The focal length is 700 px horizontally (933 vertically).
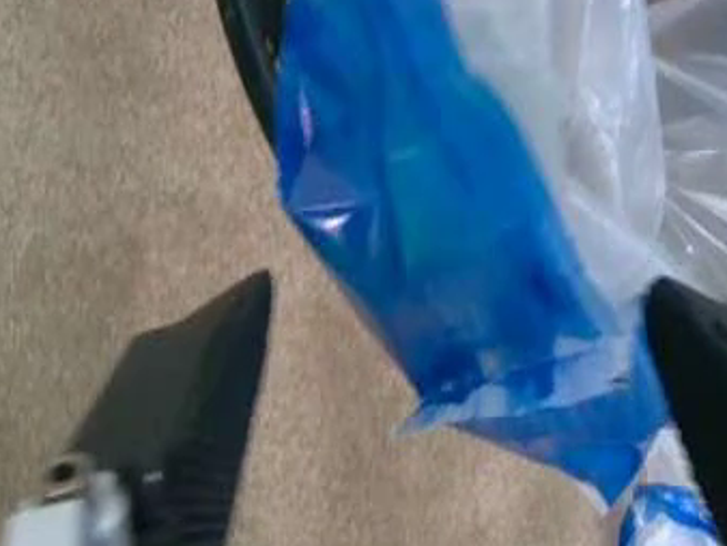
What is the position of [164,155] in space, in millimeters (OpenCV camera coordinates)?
(-141, -62, 510)

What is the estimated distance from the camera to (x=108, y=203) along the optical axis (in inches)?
18.86

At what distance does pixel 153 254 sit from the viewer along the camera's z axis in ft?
1.607

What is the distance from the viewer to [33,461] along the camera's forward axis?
416mm

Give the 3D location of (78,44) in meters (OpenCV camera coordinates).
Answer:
(-0.192, -0.116, 0.488)

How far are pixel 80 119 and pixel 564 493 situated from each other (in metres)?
0.509

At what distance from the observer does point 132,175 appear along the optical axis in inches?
19.38

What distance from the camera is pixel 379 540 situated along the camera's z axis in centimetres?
54.9

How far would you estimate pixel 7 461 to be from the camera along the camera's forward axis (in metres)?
0.408

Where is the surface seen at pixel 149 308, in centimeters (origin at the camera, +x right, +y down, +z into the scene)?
(-14.4, 1.9, 47.9)

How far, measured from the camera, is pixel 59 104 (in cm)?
47.1

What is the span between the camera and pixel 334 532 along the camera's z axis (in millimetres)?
527

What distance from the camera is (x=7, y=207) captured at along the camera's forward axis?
44.0 centimetres
